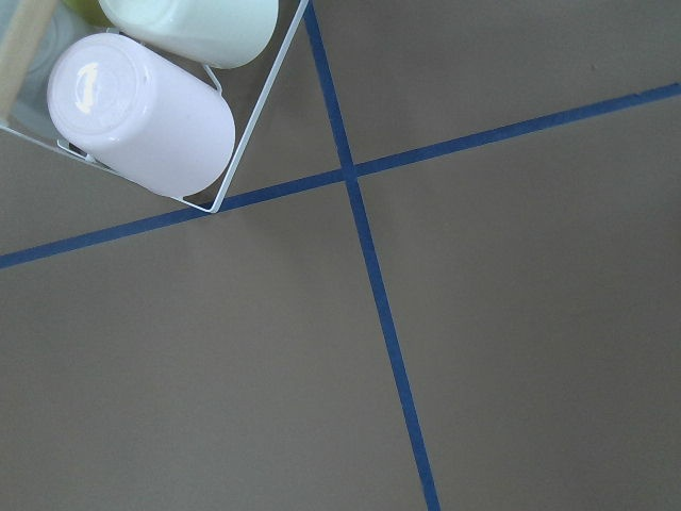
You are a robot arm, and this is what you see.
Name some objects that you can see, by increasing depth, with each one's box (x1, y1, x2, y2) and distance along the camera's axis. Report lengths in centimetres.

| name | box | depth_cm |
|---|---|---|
| white plastic cup | [12, 3, 94, 138] | 24.6 |
| white plastic cup | [48, 33, 235, 197] | 24.8 |
| white plastic cup | [100, 0, 279, 68] | 26.7 |

